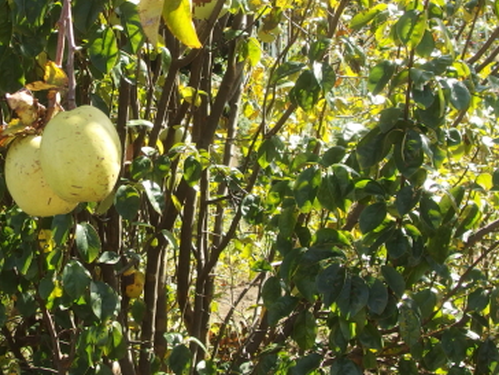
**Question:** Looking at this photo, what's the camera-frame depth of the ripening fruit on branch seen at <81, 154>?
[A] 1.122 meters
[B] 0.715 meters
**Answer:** [A] 1.122 meters

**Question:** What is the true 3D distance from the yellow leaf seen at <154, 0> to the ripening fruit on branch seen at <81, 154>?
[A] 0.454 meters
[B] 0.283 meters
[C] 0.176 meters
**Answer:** [C] 0.176 meters

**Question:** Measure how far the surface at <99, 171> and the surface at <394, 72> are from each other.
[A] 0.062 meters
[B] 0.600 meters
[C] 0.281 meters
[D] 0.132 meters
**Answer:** [B] 0.600 meters

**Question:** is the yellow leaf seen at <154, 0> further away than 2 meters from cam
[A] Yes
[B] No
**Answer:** [B] No

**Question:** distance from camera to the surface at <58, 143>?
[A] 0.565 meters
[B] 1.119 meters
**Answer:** [B] 1.119 meters

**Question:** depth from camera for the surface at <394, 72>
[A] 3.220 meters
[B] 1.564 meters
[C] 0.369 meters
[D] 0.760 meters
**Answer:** [B] 1.564 meters

